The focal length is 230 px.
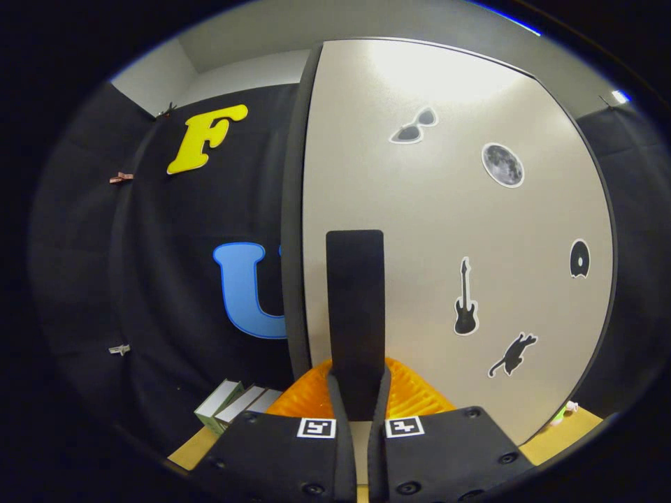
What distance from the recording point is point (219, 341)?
1.833ft

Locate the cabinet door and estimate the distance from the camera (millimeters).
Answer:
(454, 230), 144 millimeters

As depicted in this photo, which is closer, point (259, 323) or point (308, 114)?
point (308, 114)

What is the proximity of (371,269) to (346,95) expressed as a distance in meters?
0.177

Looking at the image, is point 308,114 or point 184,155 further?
point 184,155

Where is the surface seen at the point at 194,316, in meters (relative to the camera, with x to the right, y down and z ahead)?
(-0.422, 0.209, 0.559)

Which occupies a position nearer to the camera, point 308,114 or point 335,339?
point 335,339

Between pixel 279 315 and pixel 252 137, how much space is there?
58.8 centimetres

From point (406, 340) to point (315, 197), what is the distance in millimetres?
131

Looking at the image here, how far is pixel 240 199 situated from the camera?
0.572 metres

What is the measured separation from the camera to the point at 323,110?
0.158m

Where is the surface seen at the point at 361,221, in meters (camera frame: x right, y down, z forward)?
(0.017, -0.023, 0.150)

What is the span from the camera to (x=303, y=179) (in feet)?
0.509

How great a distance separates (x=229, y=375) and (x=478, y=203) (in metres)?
0.763

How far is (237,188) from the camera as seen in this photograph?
22.54 inches

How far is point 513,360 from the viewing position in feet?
0.436

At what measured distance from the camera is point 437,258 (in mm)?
145

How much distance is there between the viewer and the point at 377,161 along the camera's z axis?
151mm
